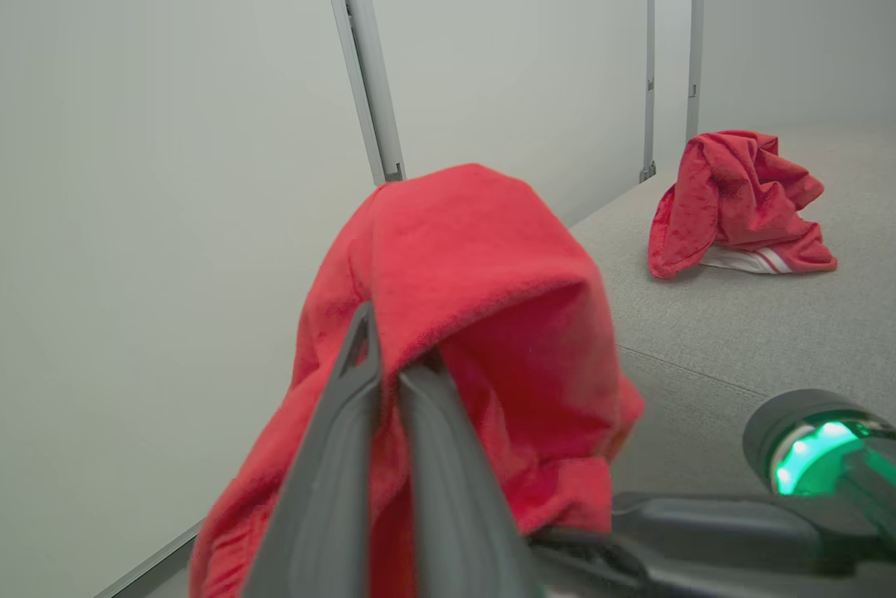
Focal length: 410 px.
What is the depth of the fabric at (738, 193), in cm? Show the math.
Real span ~ 14.8 cm
Endpoints: (735, 130), (742, 269)
Span in the image = sqrt((742 - 735)**2 + (269 - 130)**2) = 139 px
Depth = focal length * real span / span in the image = 410 * 14.8 / 139 = 43.7 cm
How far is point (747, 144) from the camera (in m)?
0.402
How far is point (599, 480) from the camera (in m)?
0.095
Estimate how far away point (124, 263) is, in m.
0.526
